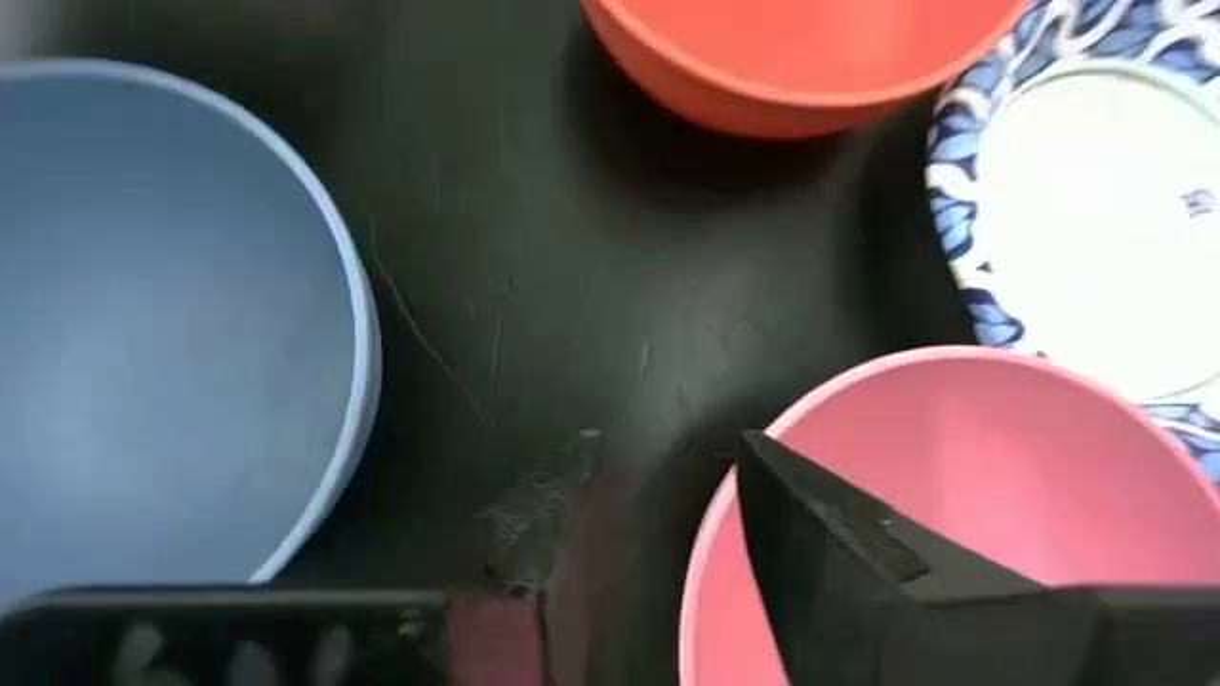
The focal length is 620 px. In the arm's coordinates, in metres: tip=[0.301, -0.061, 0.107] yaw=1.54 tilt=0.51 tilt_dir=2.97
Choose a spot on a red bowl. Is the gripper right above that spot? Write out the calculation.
Red bowl: pixel (769, 67)
Going straight down, the gripper lands at: (619, 453)
Offset right in the picture ≈ 0.052 m
Offset up in the picture ≈ 0.137 m
Picture right, in the arm's axes = (cos(yaw), sin(yaw)) = (cos(1.54), sin(1.54)) = (0.031, 1.000)
Picture up, in the arm's axes = (-sin(yaw), cos(yaw)) = (-1.000, 0.031)
Move = offset right × picture right + offset up × picture up = 0.052 × (0.031, 1.000) + 0.137 × (-1.000, 0.031) = (-0.135, 0.056) m
New position = tip + move = (0.301, -0.061) + (-0.135, 0.056) = (0.166, -0.005) m
Length of the move = √((-0.135)² + 0.056²) = 0.146 m
Lined up (within 0.02 m)? 0.146 ≥ 0.02, so no
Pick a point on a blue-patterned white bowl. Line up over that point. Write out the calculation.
Blue-patterned white bowl: pixel (1074, 140)
Going straight down, the gripper lands at: (619, 453)
Offset right in the picture ≈ 0.176 m
Offset up in the picture ≈ 0.120 m
Picture right, in the arm's axes = (cos(yaw), sin(yaw)) = (cos(1.54), sin(1.54)) = (0.031, 1.000)
Picture up, in the arm's axes = (-sin(yaw), cos(yaw)) = (-1.000, 0.031)
Move = offset right × picture right + offset up × picture up = 0.176 × (0.031, 1.000) + 0.120 × (-1.000, 0.031) = (-0.115, 0.180) m
New position = tip + move = (0.301, -0.061) + (-0.115, 0.180) = (0.186, 0.119) m
Length of the move = √((-0.115)² + 0.180²) = 0.214 m
Lined up already (within 0.02 m)? 0.214 ≥ 0.02, so no
